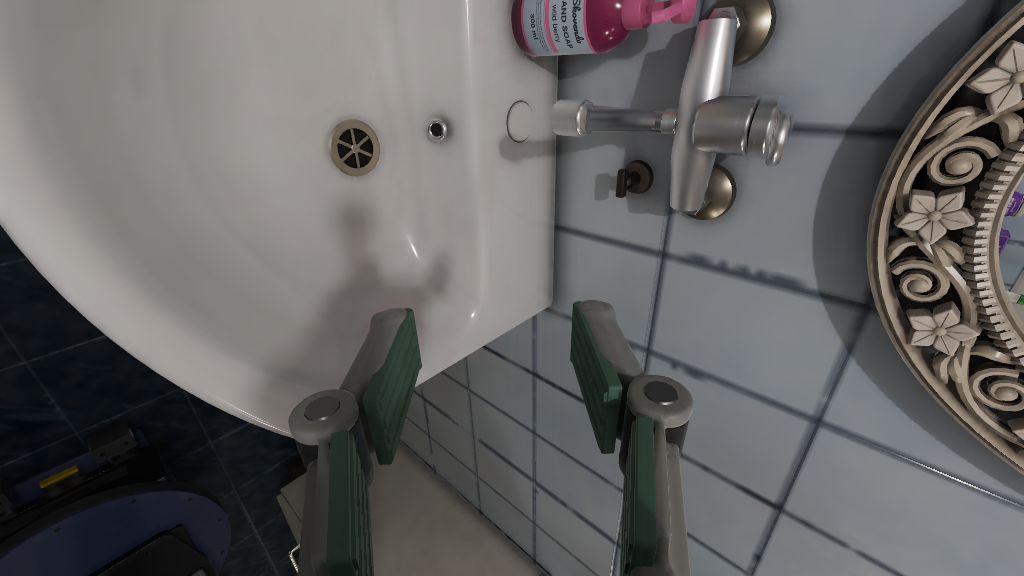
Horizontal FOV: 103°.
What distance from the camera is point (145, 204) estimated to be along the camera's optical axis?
30.0 cm

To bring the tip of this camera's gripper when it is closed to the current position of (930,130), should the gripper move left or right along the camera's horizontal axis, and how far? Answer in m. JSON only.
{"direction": "right", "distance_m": 0.304}

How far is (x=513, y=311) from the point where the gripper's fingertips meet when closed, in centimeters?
45.2

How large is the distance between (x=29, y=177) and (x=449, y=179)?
32.9 cm

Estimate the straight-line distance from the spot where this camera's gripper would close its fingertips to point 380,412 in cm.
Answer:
4.3

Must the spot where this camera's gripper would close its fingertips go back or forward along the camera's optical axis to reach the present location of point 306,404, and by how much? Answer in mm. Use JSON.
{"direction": "back", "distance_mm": 37}

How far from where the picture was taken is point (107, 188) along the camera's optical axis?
0.27 m

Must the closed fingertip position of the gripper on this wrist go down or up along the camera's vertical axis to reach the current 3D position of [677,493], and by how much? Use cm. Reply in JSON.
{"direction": "down", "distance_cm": 2.0}

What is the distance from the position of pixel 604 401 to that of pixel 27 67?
0.34m

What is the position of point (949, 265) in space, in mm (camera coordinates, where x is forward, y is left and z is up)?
(312, -331, 17)

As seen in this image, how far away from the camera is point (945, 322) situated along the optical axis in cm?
32.1

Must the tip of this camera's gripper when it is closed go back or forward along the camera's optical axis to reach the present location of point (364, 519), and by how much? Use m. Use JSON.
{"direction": "back", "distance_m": 0.047}

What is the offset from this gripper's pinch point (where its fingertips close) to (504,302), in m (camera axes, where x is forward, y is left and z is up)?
(0.431, 0.005, 0.002)

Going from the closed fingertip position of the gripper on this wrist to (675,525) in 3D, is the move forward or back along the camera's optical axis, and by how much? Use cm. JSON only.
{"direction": "back", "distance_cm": 5.7}

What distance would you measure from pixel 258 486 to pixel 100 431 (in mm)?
473

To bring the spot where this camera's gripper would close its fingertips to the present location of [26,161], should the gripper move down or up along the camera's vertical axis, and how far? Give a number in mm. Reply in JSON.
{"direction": "up", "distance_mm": 90}

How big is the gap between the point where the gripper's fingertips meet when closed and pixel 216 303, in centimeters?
31.1

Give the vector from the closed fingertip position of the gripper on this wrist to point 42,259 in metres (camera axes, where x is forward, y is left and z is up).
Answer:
(0.100, 0.261, 0.038)

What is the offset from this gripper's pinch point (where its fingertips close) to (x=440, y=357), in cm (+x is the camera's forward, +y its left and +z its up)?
(37.2, 8.2, -6.3)

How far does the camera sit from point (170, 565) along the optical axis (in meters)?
0.92
